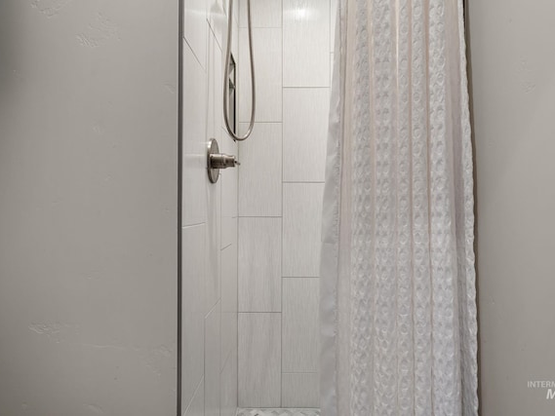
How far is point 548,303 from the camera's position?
0.72 meters

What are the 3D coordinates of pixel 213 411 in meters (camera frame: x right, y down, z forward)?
(-0.18, 0.58, 1.22)

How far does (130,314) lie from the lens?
83 centimetres

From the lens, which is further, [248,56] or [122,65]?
[248,56]

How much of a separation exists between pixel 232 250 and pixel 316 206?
0.39 meters

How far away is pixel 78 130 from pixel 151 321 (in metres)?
0.40

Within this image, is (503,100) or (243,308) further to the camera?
(243,308)

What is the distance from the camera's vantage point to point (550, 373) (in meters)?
0.71

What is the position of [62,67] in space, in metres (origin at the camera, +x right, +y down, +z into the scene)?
(-0.42, -0.27, 0.83)

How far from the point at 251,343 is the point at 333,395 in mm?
827

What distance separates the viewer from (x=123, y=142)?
2.74ft

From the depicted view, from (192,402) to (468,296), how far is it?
2.12 feet

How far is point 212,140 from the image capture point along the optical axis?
1196mm

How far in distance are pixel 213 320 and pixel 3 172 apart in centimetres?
65

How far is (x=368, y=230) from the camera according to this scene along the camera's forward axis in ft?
3.05

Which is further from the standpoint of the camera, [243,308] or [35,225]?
[243,308]

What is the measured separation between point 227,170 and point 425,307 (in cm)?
88

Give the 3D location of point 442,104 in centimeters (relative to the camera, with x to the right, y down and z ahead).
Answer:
(35, -22, 90)

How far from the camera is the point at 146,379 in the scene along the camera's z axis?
83 cm

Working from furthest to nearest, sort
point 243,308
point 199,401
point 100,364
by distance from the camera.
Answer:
point 243,308
point 199,401
point 100,364

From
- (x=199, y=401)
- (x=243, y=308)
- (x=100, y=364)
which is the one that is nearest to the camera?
(x=100, y=364)

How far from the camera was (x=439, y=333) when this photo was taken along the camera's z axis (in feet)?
2.88

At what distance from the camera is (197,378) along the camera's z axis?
1.00 meters
